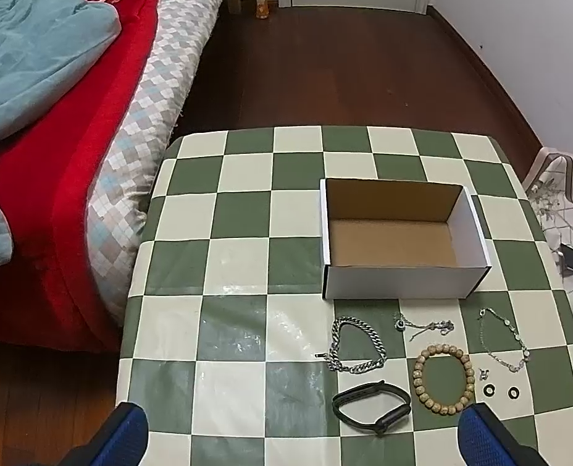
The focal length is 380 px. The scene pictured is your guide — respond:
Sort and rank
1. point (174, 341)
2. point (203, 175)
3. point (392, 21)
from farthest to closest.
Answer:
1. point (392, 21)
2. point (203, 175)
3. point (174, 341)

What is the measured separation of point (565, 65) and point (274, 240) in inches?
47.77

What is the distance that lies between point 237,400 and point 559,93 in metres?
1.361

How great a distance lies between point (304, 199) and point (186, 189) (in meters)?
0.166

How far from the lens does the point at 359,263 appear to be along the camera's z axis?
43.8cm

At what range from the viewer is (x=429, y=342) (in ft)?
1.237

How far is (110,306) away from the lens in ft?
1.748

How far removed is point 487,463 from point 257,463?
291 mm

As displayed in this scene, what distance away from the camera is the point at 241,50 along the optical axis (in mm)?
1698

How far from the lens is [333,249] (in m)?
0.451

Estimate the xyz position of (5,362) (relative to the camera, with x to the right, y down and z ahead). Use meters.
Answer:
(-0.797, 0.322, 0.803)

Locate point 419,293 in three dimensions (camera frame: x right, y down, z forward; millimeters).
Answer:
(147, 64, 398)

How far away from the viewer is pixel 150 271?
44.2 cm

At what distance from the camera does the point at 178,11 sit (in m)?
0.943

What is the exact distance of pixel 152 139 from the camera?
620 millimetres

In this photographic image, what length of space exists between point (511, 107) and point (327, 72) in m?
0.788

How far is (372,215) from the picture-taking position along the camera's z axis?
0.469 m

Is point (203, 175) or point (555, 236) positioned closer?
point (203, 175)

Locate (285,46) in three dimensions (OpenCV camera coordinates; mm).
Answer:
(-12, -925, 1706)

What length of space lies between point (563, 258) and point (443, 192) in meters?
0.528

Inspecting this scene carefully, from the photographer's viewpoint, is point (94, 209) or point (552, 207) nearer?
point (94, 209)

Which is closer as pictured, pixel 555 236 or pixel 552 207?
pixel 555 236

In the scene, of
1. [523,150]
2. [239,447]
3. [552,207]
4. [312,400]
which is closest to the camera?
[239,447]
